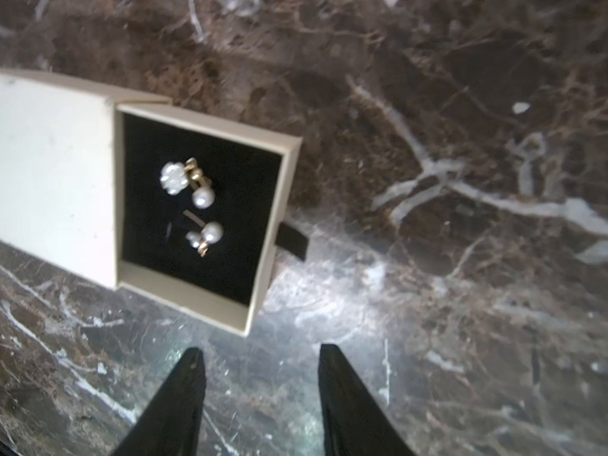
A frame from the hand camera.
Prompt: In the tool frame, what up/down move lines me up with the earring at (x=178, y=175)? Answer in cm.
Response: 4.4 cm up

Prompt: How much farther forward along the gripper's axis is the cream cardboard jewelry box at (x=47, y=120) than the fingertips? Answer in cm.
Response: 5.2 cm

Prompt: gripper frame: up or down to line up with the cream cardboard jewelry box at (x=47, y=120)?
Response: up

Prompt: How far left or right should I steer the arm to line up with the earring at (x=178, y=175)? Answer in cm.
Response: 3.4 cm to the left

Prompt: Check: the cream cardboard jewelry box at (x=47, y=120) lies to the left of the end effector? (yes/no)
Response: yes

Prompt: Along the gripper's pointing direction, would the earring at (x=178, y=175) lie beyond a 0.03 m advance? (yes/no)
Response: yes

